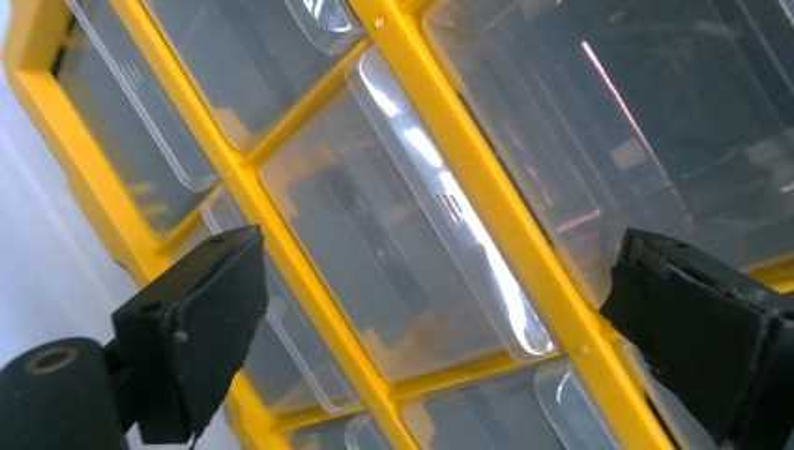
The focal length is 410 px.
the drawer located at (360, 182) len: 0.11 m
